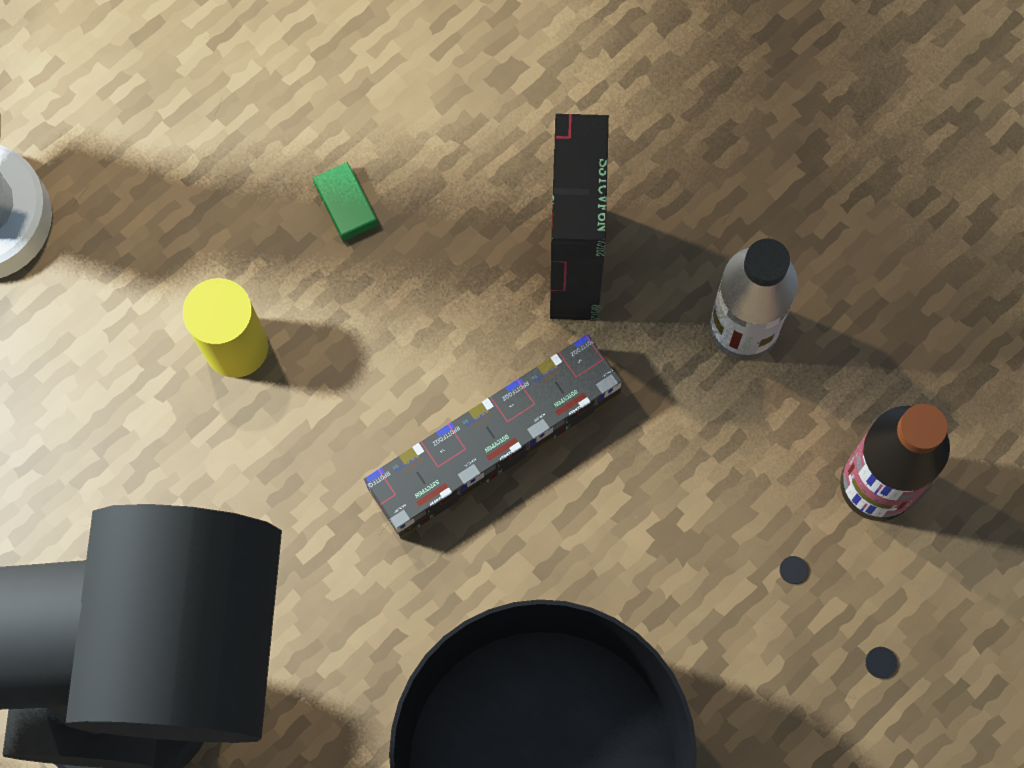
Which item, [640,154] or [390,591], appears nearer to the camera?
[390,591]

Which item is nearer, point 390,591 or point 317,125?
point 390,591

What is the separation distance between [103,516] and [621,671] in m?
0.52

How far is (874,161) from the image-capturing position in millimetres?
1457

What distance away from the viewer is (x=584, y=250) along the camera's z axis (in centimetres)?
127.5

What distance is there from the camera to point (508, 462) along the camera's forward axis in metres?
1.38

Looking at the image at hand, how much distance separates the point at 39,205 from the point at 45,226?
2.1cm

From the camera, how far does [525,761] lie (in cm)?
133.5

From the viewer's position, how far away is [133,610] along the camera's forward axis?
905 millimetres

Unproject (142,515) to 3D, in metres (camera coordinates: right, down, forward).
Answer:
(-0.180, 0.064, 0.918)

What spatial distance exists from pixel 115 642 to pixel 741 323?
0.58 meters

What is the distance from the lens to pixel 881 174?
1454 mm

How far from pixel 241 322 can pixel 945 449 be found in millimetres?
494

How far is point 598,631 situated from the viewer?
4.283 ft

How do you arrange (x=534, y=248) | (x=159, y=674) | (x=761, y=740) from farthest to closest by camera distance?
(x=534, y=248) → (x=761, y=740) → (x=159, y=674)

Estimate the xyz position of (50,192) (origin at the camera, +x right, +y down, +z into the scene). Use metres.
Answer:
(-0.357, -0.148, 1.460)

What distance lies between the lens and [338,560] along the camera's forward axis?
1.38m
